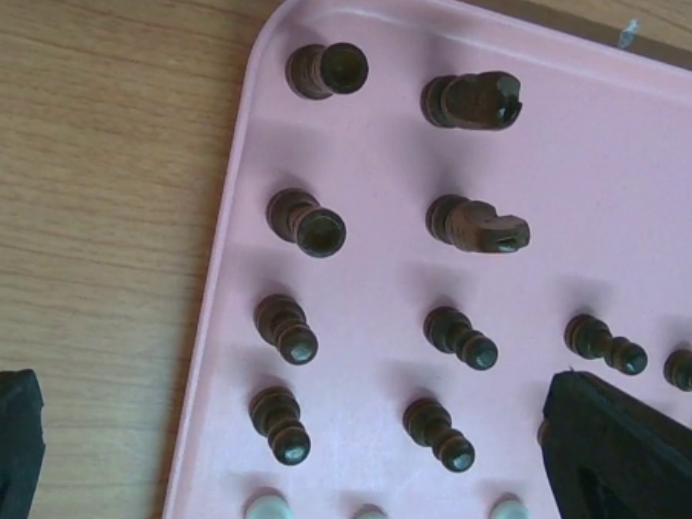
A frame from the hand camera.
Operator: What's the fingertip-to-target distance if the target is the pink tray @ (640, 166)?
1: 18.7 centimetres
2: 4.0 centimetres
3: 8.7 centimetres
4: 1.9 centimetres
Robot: 1
